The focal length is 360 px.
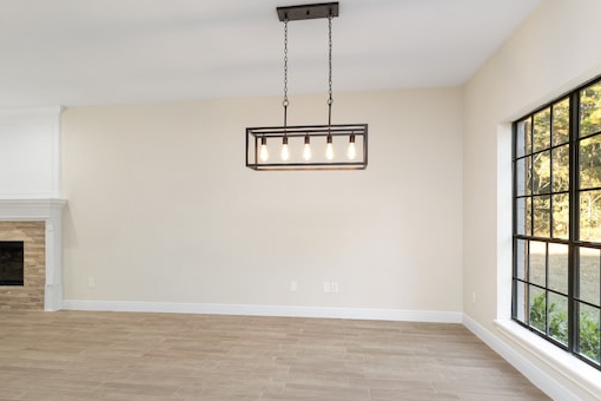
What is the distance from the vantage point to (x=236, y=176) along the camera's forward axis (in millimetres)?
4912

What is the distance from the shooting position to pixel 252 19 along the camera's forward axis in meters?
2.96

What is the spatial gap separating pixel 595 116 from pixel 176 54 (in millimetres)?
3456

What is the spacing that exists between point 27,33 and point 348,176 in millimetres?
3577

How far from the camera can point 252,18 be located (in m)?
2.94

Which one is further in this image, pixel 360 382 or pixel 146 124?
pixel 146 124

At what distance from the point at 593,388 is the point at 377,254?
2.64 meters

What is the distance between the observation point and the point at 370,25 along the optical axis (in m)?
3.10

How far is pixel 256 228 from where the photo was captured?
4.85 m

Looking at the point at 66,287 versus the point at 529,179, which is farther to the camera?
the point at 66,287

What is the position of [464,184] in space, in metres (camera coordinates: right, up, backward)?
(2.01, 0.19, -4.56)

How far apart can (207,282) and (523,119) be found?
4.06 metres

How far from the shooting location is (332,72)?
4.09 m

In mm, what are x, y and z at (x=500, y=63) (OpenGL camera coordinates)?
(1879, 1289, -3577)

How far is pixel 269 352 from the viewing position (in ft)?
11.4

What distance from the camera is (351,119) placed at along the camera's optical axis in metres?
4.76

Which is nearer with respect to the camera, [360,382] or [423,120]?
[360,382]

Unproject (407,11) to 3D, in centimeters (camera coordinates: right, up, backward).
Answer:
(81, 145, -290)

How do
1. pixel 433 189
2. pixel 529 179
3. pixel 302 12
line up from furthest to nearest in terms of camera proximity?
1. pixel 433 189
2. pixel 529 179
3. pixel 302 12

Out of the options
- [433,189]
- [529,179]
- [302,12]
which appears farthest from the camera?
[433,189]

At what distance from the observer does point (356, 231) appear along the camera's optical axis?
472 cm

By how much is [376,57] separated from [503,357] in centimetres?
309

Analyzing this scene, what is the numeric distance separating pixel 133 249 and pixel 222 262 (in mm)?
1308
